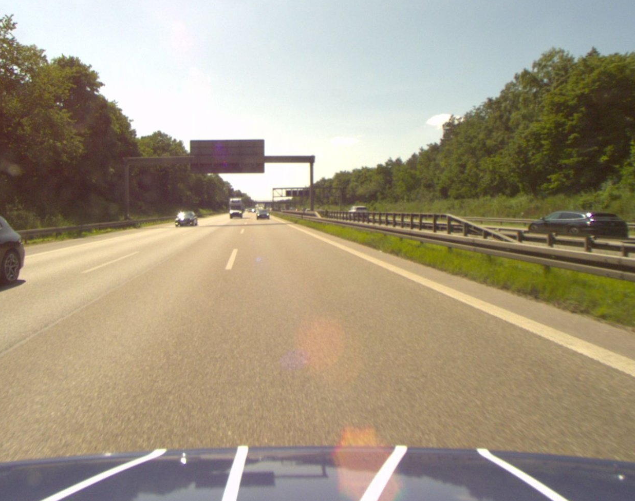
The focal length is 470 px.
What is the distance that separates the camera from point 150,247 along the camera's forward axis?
791 inches

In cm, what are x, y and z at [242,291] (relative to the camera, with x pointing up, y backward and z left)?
(-80, -931, 160)

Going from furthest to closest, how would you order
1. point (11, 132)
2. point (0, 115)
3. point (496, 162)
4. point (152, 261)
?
point (496, 162) > point (11, 132) > point (0, 115) > point (152, 261)

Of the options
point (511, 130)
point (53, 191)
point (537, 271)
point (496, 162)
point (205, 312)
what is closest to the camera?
point (205, 312)

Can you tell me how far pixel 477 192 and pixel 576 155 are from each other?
24205 mm

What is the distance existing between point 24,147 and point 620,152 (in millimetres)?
50161

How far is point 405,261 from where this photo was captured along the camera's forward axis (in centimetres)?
1342

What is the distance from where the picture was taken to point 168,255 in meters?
16.4

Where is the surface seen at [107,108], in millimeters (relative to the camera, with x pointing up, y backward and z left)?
(16423, -49825, 24610)

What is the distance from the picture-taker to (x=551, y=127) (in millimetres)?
48810

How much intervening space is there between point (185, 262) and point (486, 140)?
63808 mm

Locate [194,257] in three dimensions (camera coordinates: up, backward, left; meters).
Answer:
(-0.23, -15.68, 4.36)

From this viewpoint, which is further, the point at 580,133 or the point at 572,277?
the point at 580,133

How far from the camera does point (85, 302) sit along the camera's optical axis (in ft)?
27.2

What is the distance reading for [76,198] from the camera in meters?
44.6

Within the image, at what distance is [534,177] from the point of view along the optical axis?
2160 inches

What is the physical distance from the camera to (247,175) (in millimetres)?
51164

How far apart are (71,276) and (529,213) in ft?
157

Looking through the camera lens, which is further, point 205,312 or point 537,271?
point 537,271

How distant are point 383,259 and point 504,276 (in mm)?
5019

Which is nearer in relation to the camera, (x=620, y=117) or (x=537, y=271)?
(x=537, y=271)

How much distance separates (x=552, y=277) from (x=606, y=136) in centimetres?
4337

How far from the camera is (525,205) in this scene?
54.0m
